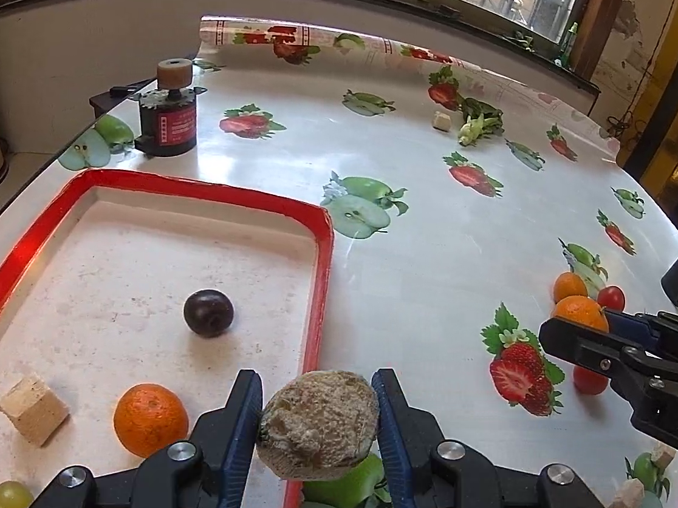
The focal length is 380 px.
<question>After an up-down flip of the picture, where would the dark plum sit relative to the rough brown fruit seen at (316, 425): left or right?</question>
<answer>Left</answer>
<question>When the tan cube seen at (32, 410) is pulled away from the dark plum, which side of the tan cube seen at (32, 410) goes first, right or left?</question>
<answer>Left</answer>
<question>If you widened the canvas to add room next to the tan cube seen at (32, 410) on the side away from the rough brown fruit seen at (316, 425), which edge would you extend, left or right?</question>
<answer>Left</answer>
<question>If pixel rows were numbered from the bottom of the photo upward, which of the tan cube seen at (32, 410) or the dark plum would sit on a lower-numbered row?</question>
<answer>The tan cube</answer>
